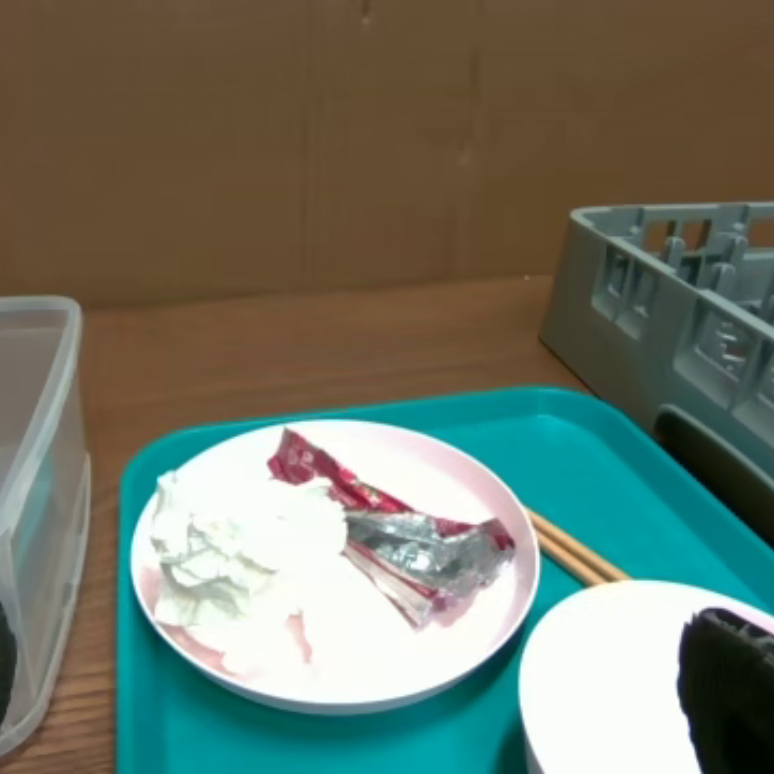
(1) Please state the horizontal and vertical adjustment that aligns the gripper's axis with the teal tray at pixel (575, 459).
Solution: Right by 13.5 cm, down by 15.1 cm
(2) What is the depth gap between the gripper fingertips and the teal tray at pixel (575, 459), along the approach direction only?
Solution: 28.9 cm
